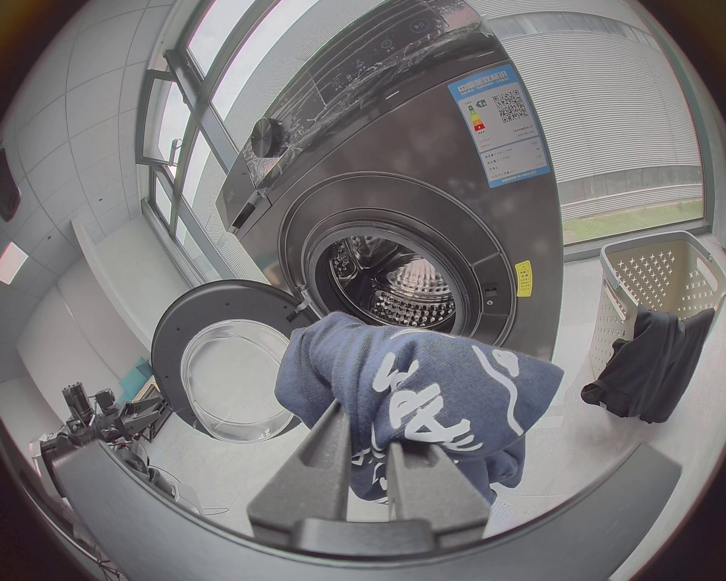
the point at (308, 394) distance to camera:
3.6 in
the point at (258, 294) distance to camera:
15.6 in
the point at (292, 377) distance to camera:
3.8 in
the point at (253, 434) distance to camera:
14.7 in
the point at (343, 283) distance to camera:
20.7 in
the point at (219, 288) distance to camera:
14.0 in
